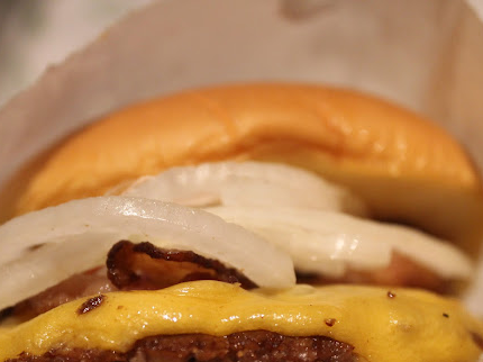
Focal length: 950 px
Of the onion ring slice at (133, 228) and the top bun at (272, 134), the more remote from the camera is the top bun.
